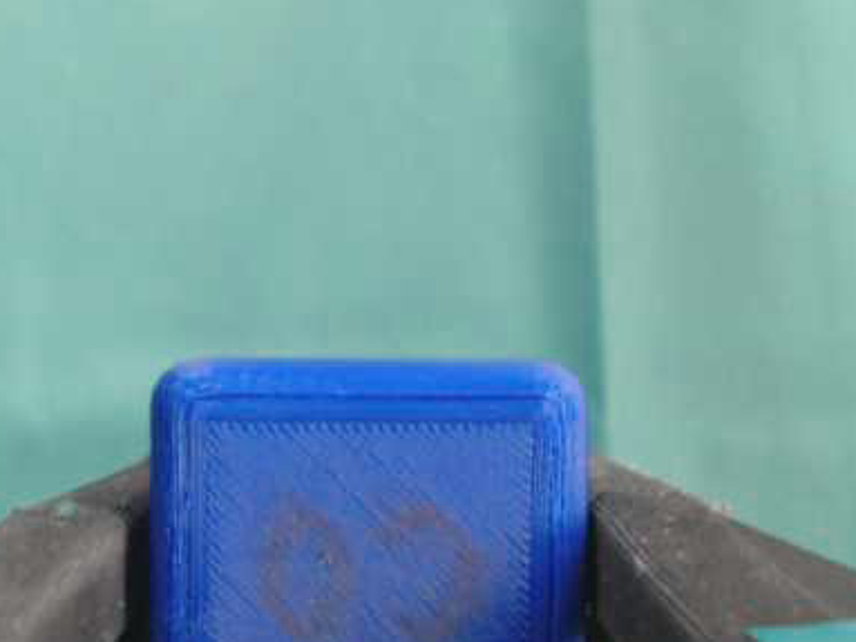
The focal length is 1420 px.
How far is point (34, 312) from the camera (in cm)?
40.4
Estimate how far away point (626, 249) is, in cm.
40.8
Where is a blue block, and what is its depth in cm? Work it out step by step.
Pixel: (372, 524)
Edge pixels: (154, 565), (580, 568)
Size in the image = √((580 − 154)² + (568 − 565)²) = 426 px
Real size ≈ 4.1 cm
Distance from the camera = focal length × real size / size in the image = 1420 × 4.1 / 426 = 13.7 cm
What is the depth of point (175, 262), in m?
0.407
